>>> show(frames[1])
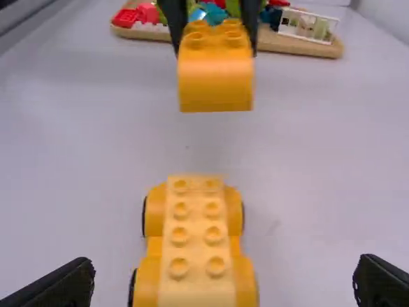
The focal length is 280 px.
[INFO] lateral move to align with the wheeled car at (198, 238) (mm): left 13
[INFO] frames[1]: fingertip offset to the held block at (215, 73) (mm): left 5, up 59, forward 54
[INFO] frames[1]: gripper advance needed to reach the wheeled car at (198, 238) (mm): 34
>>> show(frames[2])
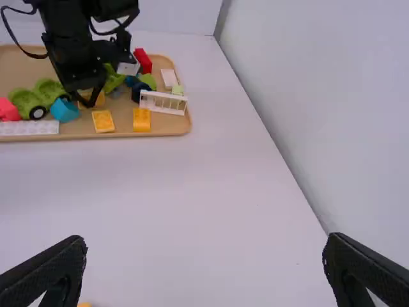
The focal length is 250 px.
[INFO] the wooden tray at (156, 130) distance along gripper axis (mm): 401
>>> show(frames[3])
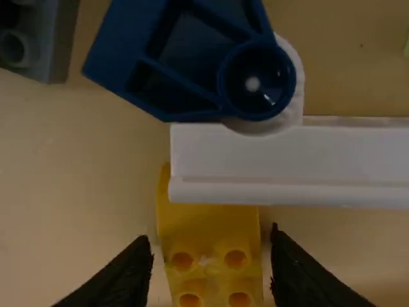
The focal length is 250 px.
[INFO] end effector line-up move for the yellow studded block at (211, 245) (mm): left 0, up 14
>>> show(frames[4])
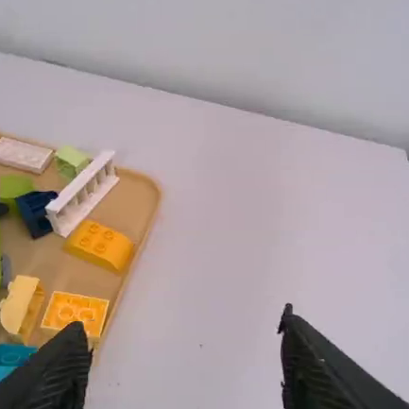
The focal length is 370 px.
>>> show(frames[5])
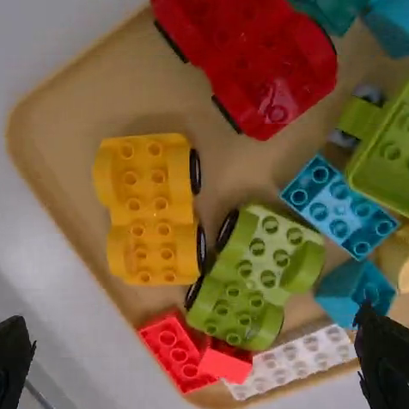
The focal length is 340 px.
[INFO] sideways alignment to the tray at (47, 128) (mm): left 95
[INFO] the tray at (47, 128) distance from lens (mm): 218
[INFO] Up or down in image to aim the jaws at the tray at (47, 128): up
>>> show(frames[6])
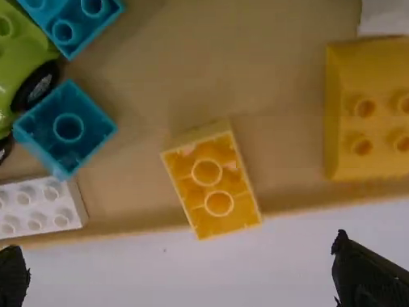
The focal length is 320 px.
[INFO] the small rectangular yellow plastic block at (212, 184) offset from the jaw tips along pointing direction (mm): 47
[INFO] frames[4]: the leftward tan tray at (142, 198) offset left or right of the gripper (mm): left 46
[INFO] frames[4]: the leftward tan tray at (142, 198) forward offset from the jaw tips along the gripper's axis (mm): 302
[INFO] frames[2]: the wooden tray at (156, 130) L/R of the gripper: left
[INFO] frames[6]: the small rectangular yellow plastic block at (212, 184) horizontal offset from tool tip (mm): right 14
